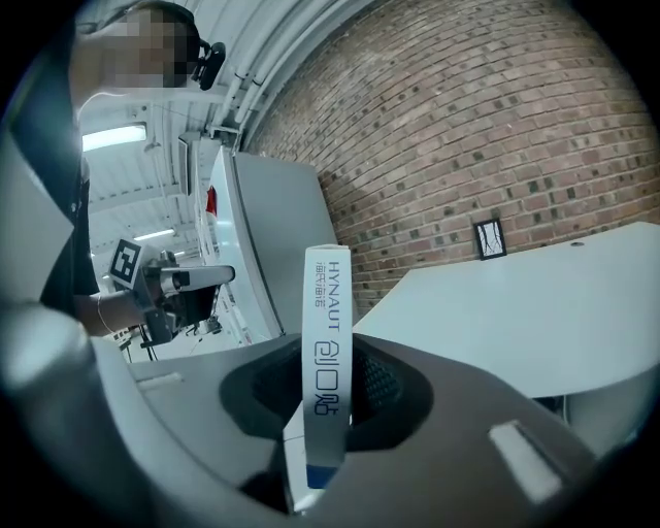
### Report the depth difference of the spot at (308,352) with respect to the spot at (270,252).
-553 mm

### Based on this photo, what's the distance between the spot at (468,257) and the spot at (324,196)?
885 mm

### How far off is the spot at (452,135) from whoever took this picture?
446 mm

